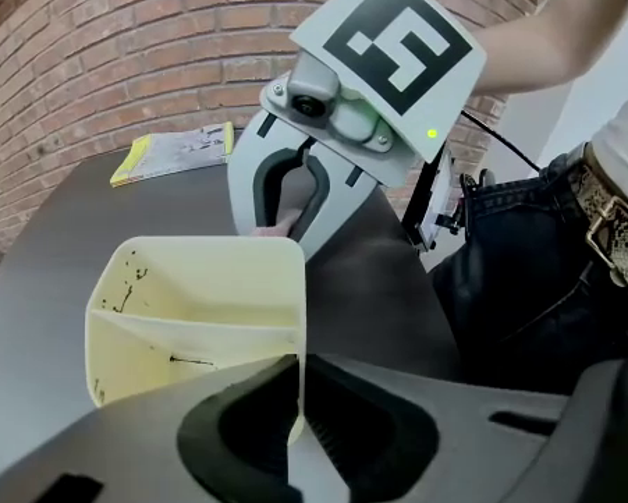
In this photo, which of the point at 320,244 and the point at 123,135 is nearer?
the point at 320,244

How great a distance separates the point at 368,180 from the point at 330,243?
13.6 cm

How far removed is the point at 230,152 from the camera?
1.246 ft

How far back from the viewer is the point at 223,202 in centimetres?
29.6

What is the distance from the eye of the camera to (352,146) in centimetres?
12.0

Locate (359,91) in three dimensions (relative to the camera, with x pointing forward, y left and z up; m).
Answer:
(0.084, -0.023, 0.075)

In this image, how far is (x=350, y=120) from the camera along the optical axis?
0.103m

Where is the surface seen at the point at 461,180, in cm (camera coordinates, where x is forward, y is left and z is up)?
(22.3, -18.0, 8.6)

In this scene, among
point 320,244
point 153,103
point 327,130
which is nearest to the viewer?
point 327,130

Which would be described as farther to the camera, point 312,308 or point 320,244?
point 312,308

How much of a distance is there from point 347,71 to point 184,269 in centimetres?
15.7

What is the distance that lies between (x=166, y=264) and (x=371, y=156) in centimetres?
15.7

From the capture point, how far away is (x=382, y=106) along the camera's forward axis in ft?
0.284

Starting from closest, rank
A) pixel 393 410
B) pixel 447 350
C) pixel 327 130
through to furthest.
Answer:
pixel 393 410, pixel 327 130, pixel 447 350

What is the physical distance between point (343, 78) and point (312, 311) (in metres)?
0.187

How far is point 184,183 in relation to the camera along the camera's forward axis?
326 millimetres

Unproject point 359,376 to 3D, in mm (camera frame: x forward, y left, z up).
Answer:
(80, -20, -52)

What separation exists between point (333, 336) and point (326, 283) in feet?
0.189

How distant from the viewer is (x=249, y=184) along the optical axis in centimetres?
12.8

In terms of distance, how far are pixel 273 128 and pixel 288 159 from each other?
0.070 feet

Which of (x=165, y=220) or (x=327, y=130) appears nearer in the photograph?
(x=327, y=130)

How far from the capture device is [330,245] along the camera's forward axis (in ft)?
0.848

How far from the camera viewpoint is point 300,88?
8.3 centimetres
